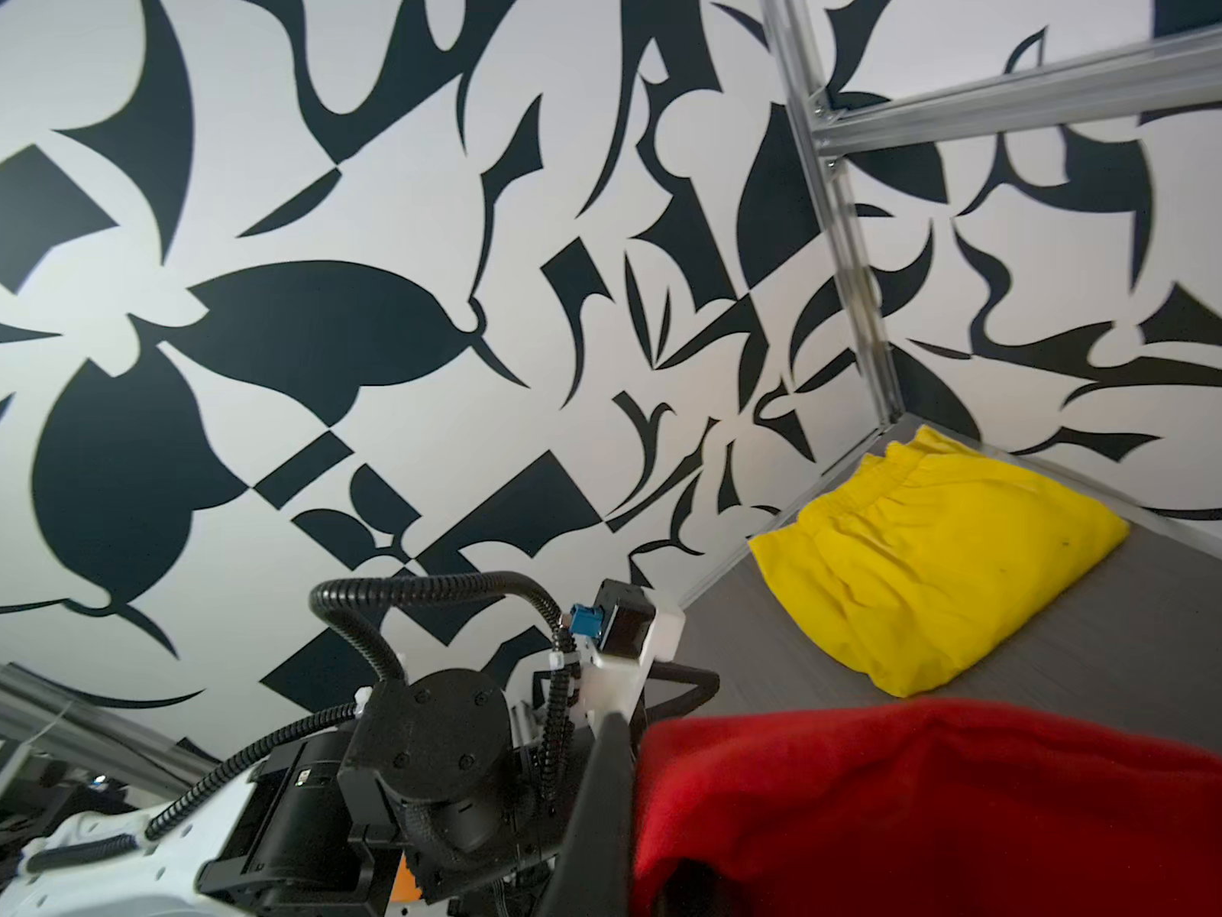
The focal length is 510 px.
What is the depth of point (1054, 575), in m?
0.511
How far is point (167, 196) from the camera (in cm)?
42.2
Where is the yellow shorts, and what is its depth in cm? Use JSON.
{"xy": [932, 556], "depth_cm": 57.7}
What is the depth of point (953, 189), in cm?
52.7
